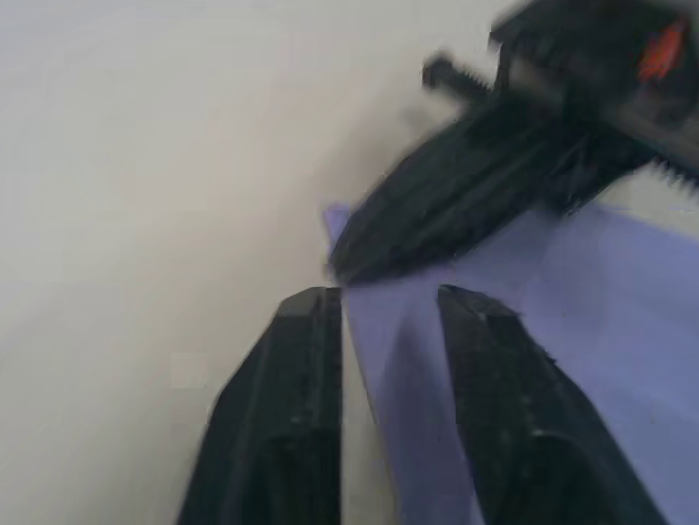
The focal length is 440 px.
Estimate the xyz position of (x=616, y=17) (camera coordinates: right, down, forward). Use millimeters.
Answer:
(66, -60, 106)

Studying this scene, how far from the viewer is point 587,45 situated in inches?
4.13

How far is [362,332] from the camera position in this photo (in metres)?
0.113

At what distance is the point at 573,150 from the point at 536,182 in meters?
0.013

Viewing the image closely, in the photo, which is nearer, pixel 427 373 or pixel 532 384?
pixel 532 384

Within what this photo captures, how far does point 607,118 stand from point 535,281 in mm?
48

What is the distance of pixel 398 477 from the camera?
0.092 meters

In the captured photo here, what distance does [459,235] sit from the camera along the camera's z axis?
0.369 ft

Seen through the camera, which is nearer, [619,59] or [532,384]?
[532,384]

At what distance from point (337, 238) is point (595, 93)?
74 millimetres

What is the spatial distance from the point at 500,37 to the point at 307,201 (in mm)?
71

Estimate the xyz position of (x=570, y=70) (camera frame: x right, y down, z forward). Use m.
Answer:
(0.053, -0.046, 0.104)

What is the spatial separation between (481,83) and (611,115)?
0.049m

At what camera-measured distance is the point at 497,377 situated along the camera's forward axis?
0.216ft

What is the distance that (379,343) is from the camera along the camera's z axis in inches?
4.40

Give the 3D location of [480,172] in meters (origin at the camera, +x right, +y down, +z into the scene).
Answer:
(0.035, -0.024, 0.115)

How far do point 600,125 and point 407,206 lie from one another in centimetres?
5.0

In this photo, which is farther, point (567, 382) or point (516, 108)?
point (516, 108)

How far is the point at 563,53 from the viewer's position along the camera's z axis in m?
0.106

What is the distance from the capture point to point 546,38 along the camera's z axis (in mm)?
109

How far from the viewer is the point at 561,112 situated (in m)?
0.112
